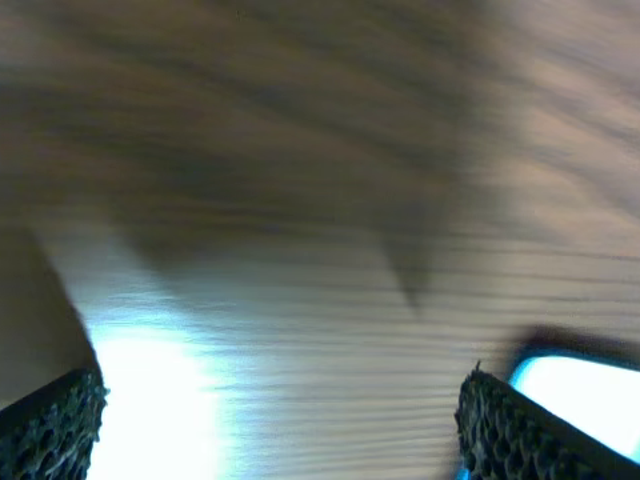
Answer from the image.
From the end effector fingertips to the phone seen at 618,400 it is 0.132 m.
